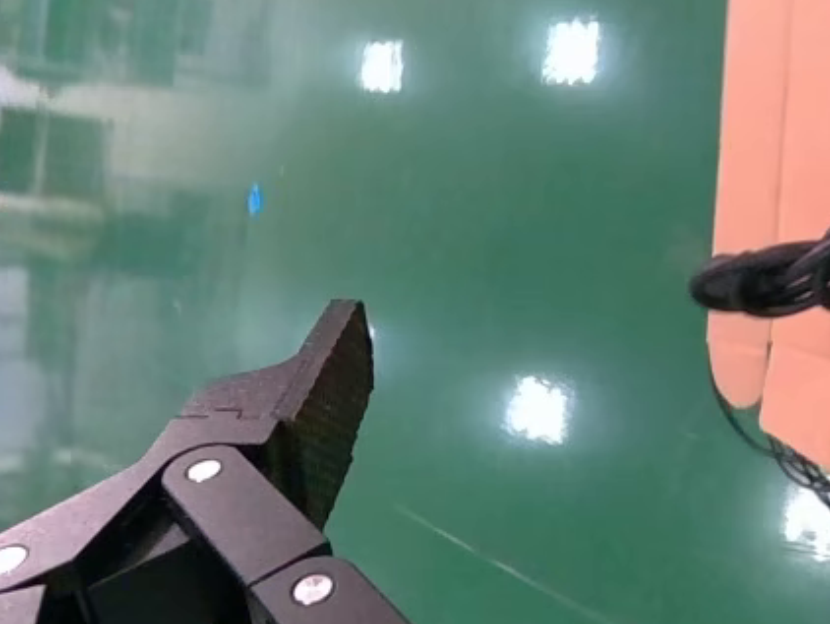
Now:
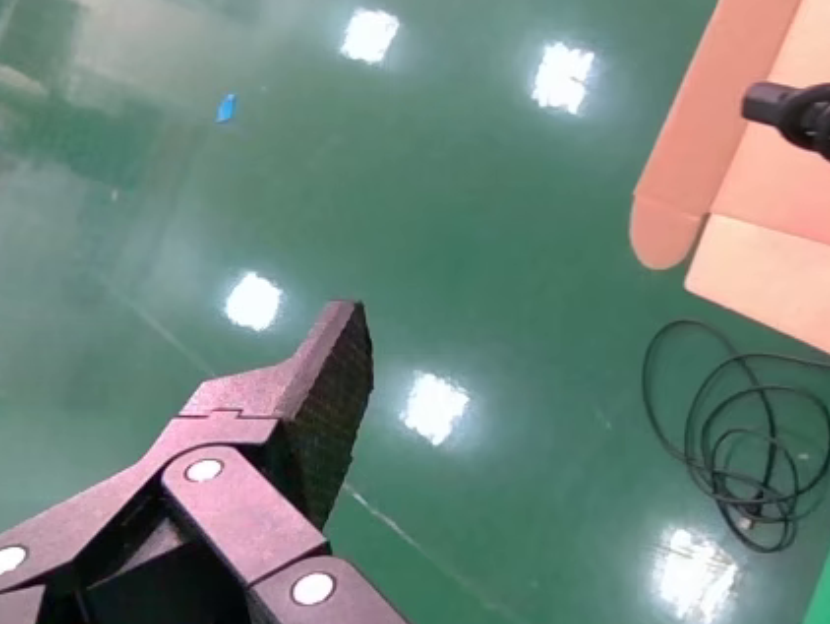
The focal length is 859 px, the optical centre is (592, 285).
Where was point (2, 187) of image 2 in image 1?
[82, 314]
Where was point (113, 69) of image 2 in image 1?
[149, 170]
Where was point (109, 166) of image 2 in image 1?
[167, 274]
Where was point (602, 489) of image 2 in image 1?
[701, 497]
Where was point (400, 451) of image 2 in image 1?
[500, 496]
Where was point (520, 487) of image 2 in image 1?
[621, 510]
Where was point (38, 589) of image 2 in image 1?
on the gripper
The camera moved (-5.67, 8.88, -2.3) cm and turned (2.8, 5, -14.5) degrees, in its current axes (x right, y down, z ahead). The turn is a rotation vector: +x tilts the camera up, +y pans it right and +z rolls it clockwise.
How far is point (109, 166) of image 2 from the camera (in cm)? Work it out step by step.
Same point in image 1: (167, 274)
Lens distortion: small
Without the rotation = (167, 274) rotated by (-2.8, -5, 14.5) degrees = (83, 195)
Shift in y = 195 − 166 = 29 px
Pixels from centre = 195 − 285 = -90 px
Depth = (focal length × move down − pixels from centre × move ahead) / shift = (859 × 8.88 − (-90) × (-2.3)) / 29 = (7627.92 − 207) / 29 = 7420.92 / 29 = 255.9 cm
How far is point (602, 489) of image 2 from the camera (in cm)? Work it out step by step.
Same point in image 1: (701, 497)
Lens distortion: small
Without the rotation = (701, 497) rotated by (-2.8, -5, 14.5) degrees = (565, 552)
Shift in y = 552 − 489 = 63 px
Pixels from centre = 552 − 285 = 267 px
Depth = (focal length × move down − pixels from centre × move ahead) / shift = (859 × 8.88 − 267 × (-2.3)) / 63 = (7627.92 − (-614.1)) / 63 = 8242.02 / 63 = 130.8 cm
